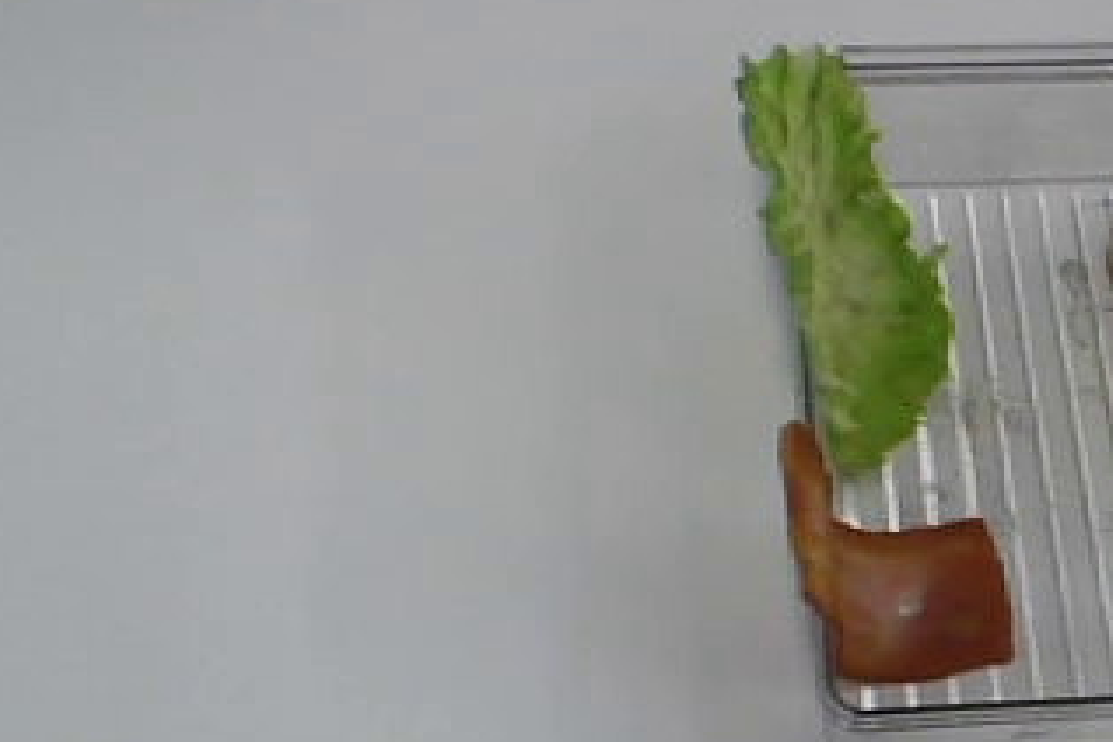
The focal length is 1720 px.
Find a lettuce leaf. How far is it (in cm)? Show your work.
Location: (866, 288)
Opposite edges: (798, 50), (906, 437)
Span in the image = sqrt((906 - 798)**2 + (437 - 50)**2) = 402 px
True span ~ 10.9 cm
Distance from the camera = focal length * true span / span in the image = 1720 * 10.9 / 402 = 46.6 cm
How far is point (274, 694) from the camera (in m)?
0.431
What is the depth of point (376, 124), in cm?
51.4
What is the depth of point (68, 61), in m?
0.514
